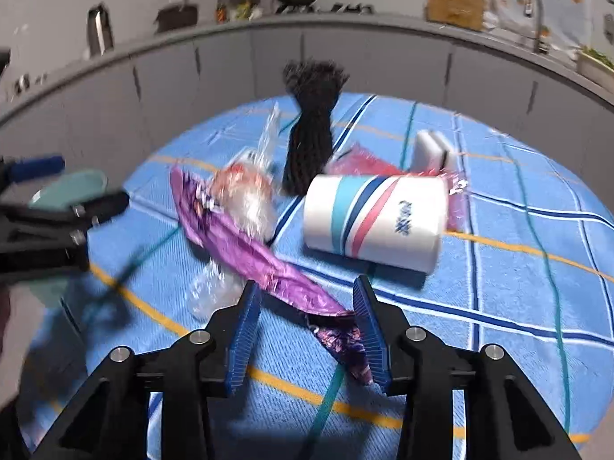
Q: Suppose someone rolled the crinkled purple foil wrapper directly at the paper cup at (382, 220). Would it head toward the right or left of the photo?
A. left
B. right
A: B
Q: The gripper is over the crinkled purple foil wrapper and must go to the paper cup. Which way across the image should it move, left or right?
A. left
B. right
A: B
